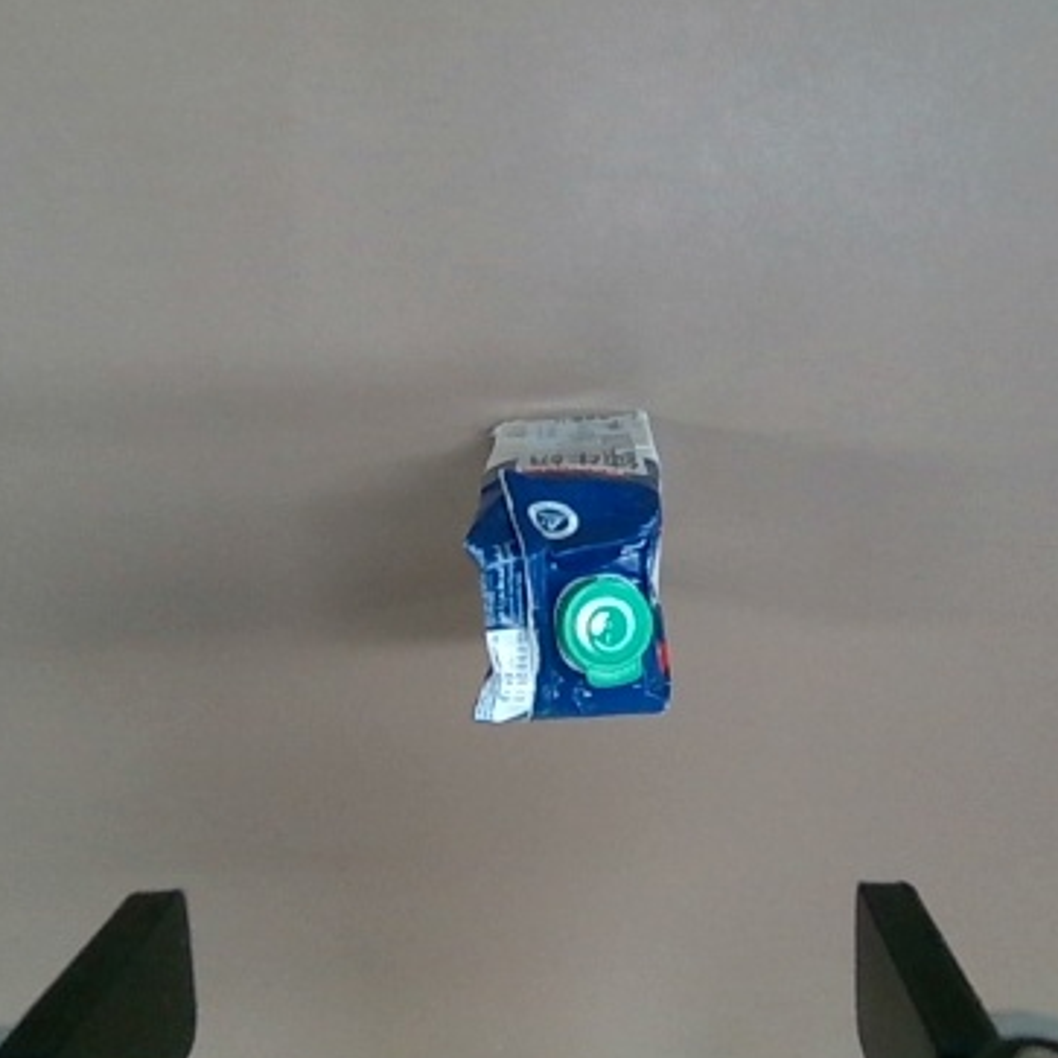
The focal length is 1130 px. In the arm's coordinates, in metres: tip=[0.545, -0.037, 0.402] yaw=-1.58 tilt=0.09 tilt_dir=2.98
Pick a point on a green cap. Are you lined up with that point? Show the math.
Green cap: pixel (607, 628)
Where the gripper would land: (567, 548)
Offset right in the image ≈ 0.013 m
Offset up in the image ≈ -0.025 m
Image right, in the arm's axes = (cos(yaw), sin(yaw)) = (cos(-1.58), sin(-1.58)) = (-0.009, -1.000)
Image up, in the arm's axes = (-sin(yaw), cos(yaw)) = (1.000, -0.009)
Move = offset right × image right + offset up × image up = 0.013 × (-0.009, -1.000) + (-0.025) × (1.000, -0.009) = (-0.025, -0.013) m
Goal = tip + move = (0.545, -0.037) + (-0.025, -0.013) = (0.520, -0.050) m
Length of the move = √((-0.025)² + (-0.013)²) = 0.028 m
Lined up (within 0.02 m)? 0.028 ≥ 0.02, so no
